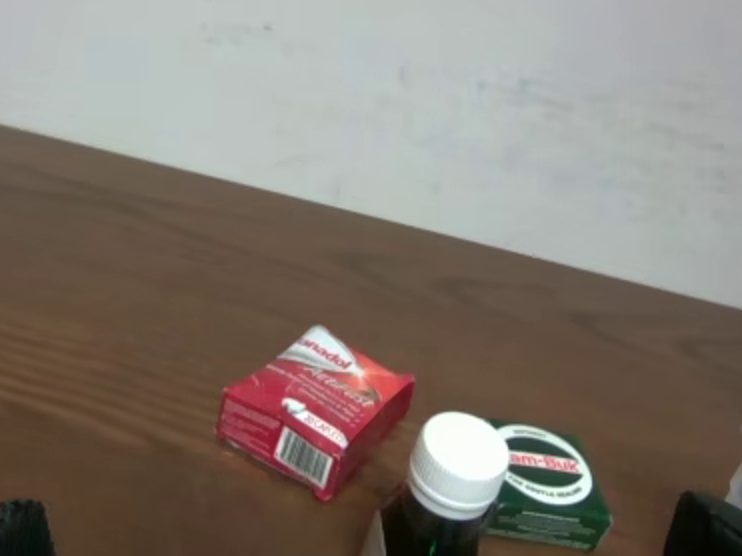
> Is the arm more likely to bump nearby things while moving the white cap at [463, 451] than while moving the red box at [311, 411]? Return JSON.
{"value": "no"}
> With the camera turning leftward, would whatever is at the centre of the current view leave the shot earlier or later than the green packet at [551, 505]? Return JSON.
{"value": "later"}
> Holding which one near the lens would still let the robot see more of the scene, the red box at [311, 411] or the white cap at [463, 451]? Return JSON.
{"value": "the white cap"}
